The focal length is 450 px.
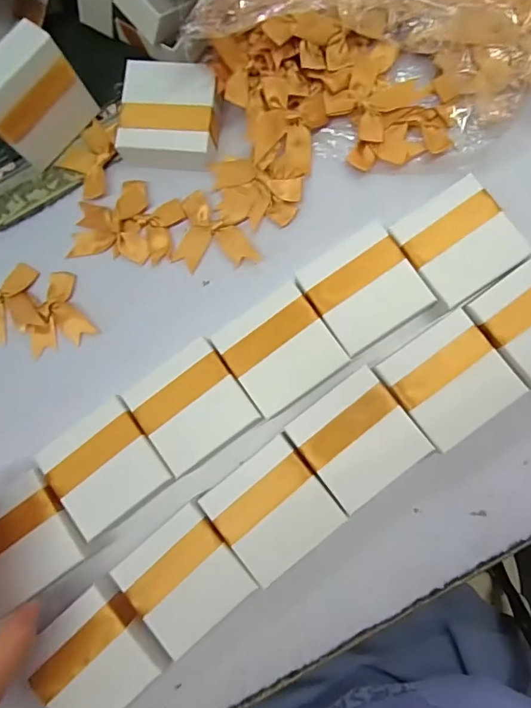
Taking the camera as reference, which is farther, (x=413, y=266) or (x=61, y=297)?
(x=61, y=297)

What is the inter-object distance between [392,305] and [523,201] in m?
0.134

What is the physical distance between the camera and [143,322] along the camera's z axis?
34.2cm

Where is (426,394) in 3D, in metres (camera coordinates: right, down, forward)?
(0.106, 0.026, 0.294)

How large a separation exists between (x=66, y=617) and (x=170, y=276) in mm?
243

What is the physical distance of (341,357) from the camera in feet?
0.993

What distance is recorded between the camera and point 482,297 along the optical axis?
294 mm

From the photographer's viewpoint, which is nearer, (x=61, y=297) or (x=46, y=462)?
(x=46, y=462)

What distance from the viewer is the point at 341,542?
0.996 ft

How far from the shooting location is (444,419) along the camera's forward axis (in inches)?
11.39

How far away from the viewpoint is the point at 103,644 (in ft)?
0.966

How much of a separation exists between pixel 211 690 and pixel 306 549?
0.122m

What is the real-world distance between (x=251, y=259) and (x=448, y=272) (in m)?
0.140

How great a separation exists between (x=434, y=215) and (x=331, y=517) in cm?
21.3

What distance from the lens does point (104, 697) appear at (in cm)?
29.3

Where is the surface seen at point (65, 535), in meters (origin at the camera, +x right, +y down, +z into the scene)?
(-0.132, 0.120, 0.306)

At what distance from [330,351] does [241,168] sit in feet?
0.510

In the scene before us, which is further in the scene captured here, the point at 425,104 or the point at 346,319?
the point at 425,104

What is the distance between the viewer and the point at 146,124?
0.343m

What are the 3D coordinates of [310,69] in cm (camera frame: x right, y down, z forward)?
(3.4, -21.2, 33.6)

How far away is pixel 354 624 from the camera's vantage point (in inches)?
11.95
